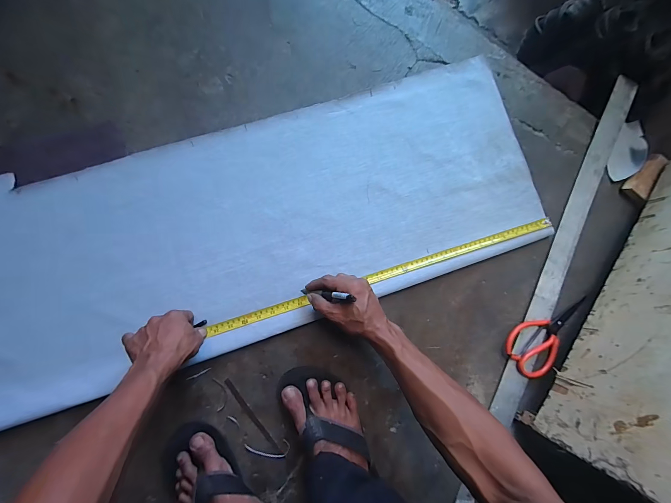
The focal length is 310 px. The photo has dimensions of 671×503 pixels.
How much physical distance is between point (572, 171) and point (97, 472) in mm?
837

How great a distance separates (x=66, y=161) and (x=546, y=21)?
0.961 m

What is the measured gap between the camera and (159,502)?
516mm

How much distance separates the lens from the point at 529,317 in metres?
0.587

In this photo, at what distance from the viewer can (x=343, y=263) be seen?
0.561 m

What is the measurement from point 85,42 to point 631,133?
105.4 centimetres

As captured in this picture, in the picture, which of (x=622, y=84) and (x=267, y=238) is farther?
(x=622, y=84)

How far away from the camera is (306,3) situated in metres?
0.598

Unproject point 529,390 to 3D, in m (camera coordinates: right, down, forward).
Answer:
(0.362, 0.259, 0.573)

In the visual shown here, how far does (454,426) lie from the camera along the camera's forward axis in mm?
377

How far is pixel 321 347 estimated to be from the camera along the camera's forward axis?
21.50 inches

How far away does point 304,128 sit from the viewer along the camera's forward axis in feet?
1.878

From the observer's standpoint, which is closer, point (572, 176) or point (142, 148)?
point (142, 148)

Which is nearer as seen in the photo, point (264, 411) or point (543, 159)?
point (264, 411)

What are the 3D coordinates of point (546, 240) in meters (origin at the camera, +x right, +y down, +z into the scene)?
(0.413, -0.021, 0.602)

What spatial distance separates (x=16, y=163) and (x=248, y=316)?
47.0cm

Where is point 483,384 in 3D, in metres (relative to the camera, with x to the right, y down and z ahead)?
(0.277, 0.249, 0.574)

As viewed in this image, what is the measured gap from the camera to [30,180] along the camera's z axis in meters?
0.527

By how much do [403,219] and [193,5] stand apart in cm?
56.3

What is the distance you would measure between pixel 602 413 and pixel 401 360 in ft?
0.974

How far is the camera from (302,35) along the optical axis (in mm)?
592
